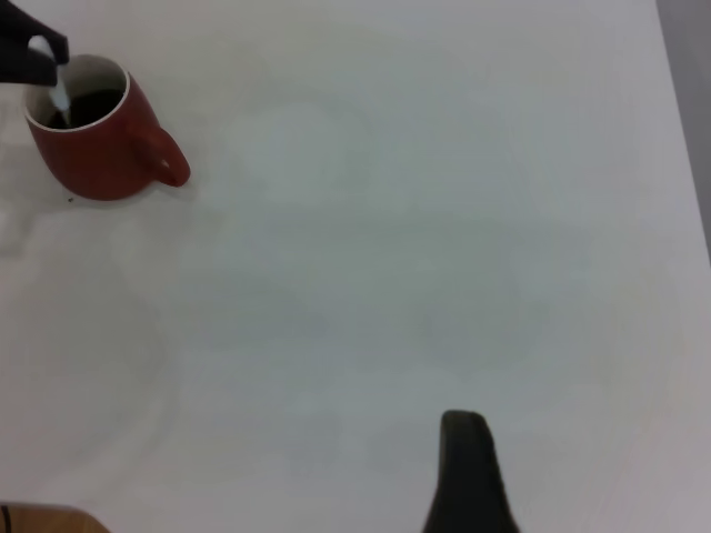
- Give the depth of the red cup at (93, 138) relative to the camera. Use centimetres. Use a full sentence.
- The distance between the lens and the red cup at (93, 138) is 50.9 centimeters.
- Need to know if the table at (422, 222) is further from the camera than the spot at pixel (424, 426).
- yes
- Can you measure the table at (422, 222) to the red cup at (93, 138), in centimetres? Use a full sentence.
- The direct distance between the table at (422, 222) and the red cup at (93, 138) works out to 26.5 centimeters.
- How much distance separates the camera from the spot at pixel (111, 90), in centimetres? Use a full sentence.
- From where the picture was taken, the spot at pixel (111, 90) is about 56.3 centimeters away.
